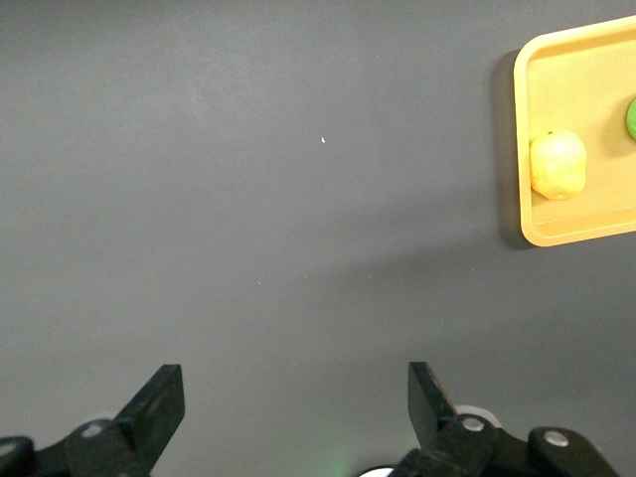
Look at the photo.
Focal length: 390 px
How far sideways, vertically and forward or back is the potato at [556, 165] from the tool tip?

29.6 centimeters right, then 12.9 centimeters up, then 31.3 centimeters forward

